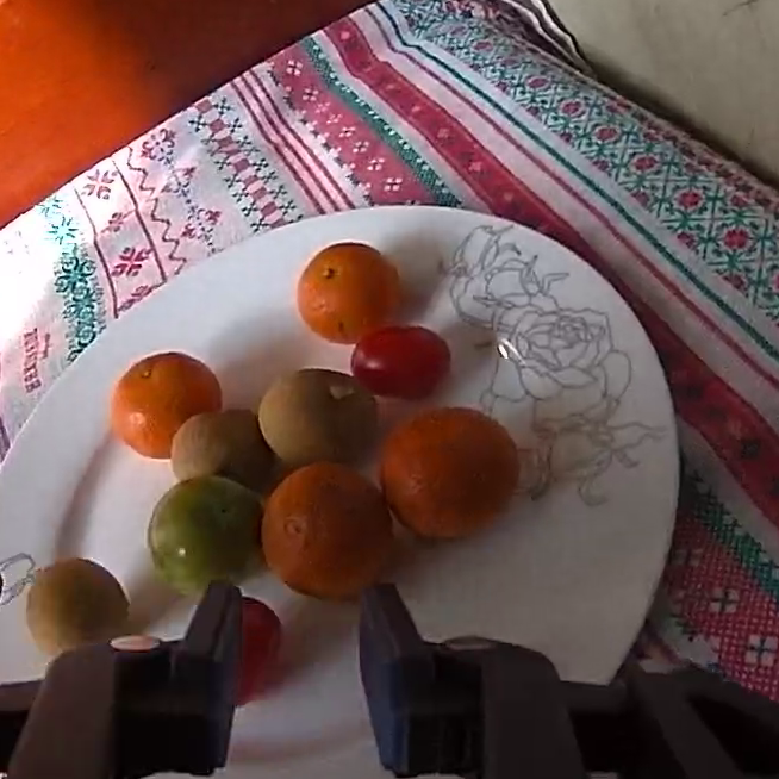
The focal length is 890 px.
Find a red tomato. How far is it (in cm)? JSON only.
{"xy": [399, 357], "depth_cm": 23.2}
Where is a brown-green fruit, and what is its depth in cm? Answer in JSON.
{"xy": [76, 603], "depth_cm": 20.4}
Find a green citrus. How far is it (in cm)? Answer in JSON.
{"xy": [203, 531], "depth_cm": 20.9}
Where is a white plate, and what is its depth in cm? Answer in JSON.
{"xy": [637, 548], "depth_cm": 17.6}
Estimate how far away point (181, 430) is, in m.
0.240
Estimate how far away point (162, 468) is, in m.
0.266
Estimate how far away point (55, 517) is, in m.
0.266
